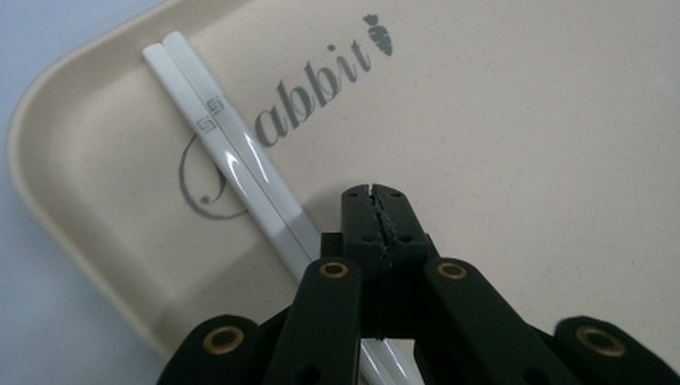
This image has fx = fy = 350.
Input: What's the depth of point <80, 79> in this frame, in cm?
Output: 11.1 cm
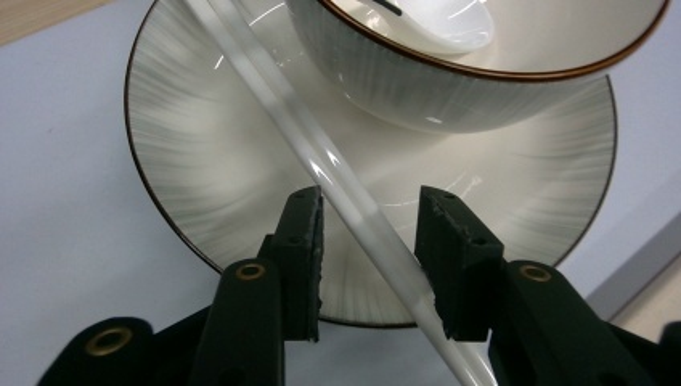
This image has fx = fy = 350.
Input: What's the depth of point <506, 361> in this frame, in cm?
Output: 6.5 cm
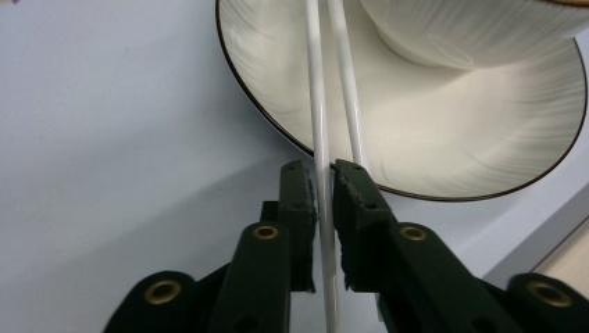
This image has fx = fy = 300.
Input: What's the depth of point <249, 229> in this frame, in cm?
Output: 7.1 cm
